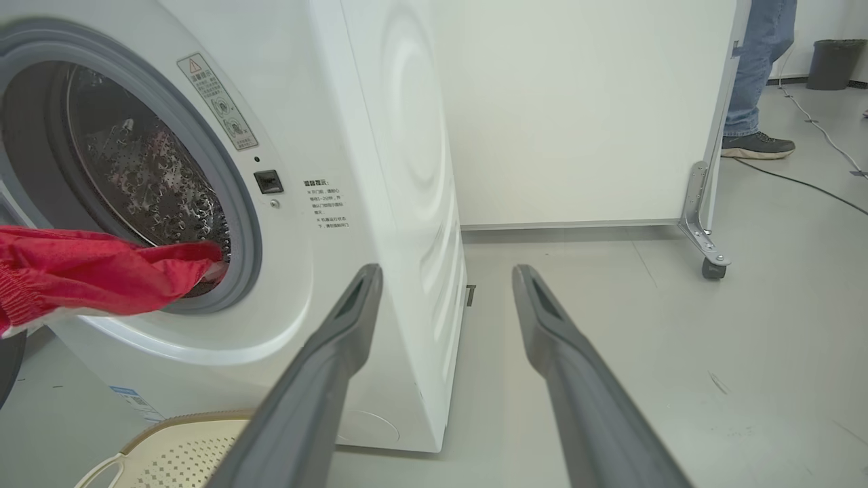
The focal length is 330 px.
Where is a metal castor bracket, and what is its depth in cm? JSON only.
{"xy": [715, 263], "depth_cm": 72.4}
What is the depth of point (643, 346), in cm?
64.0
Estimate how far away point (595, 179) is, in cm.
83.7
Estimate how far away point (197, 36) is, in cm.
23.8
